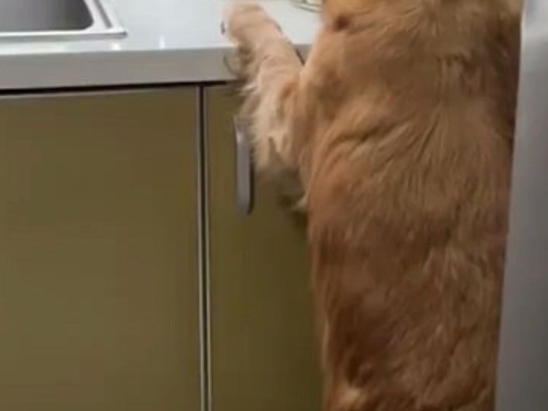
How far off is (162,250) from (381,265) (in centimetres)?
45

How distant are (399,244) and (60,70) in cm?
53

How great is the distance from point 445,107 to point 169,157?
0.46m

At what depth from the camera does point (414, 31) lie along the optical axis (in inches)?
66.0

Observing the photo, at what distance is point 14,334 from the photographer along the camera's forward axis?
1988 mm

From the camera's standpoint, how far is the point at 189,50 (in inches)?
73.4

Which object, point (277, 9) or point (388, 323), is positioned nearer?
point (388, 323)

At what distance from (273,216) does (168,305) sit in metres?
0.21

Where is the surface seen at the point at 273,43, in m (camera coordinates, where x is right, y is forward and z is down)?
(0.00, 1.86, -0.22)

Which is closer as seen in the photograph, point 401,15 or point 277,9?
point 401,15

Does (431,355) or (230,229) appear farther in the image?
(230,229)

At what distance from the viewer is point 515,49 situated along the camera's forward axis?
5.60 feet

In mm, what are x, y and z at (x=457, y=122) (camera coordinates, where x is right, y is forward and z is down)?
(225, 1654, -102)

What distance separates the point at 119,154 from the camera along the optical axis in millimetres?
1921

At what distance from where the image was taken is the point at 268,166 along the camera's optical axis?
6.27 feet

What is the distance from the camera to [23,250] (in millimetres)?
1942

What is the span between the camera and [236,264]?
2024 millimetres

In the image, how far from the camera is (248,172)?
1.96 metres

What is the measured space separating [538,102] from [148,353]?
988 mm

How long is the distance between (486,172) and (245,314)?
0.55 metres

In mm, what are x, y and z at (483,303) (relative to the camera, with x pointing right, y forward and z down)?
(251, 1616, 118)
